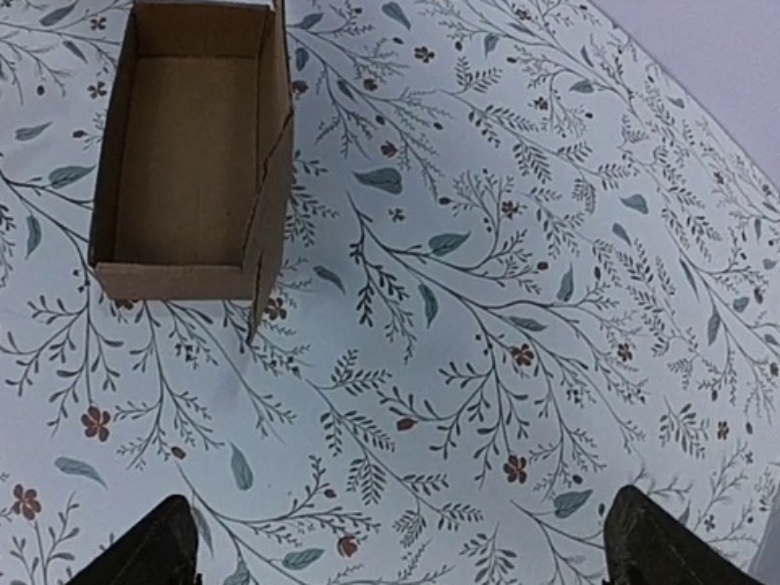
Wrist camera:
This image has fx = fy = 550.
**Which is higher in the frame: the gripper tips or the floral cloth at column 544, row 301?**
the floral cloth at column 544, row 301

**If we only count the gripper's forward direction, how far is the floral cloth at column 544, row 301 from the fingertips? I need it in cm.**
~26.0 centimetres

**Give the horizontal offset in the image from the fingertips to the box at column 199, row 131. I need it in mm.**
125 millimetres to the left

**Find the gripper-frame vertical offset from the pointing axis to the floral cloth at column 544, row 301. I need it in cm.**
10.7 centimetres down

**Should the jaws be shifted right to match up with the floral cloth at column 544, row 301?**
yep

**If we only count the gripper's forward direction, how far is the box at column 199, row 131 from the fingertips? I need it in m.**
~0.274 metres

